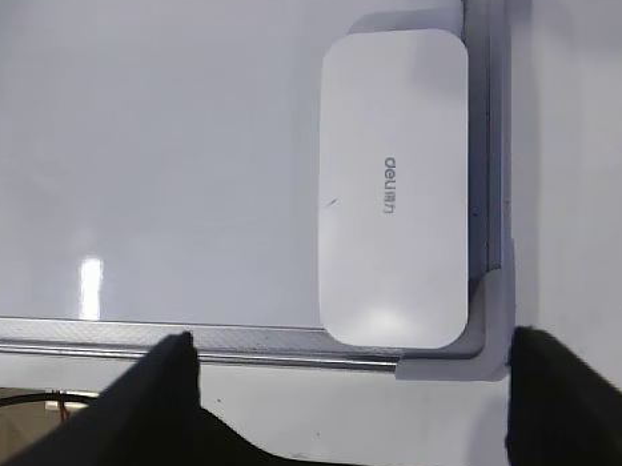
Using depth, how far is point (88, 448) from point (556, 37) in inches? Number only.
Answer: 10.9
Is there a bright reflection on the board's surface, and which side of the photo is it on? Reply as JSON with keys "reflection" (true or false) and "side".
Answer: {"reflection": true, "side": "left"}
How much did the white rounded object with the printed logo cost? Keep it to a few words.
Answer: Can't tell from the photo
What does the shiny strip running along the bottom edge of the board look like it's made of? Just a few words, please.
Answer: Metal, probably aluminium
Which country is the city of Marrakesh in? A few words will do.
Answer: Morocco
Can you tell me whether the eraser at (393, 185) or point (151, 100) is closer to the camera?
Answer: eraser at (393, 185)
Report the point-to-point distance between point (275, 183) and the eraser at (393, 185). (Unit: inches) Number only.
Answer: 2.8
